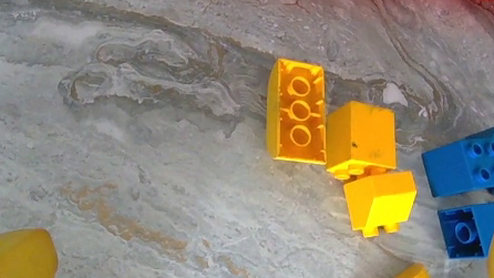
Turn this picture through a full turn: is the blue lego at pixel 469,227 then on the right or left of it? Right
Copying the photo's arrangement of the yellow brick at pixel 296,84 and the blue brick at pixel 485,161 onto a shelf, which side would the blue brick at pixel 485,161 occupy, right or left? Right
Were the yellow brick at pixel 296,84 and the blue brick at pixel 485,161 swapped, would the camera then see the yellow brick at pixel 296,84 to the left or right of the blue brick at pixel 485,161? Right
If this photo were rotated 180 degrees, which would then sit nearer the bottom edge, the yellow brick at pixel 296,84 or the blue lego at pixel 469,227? The yellow brick
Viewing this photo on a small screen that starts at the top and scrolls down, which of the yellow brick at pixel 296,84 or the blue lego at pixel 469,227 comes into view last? The blue lego
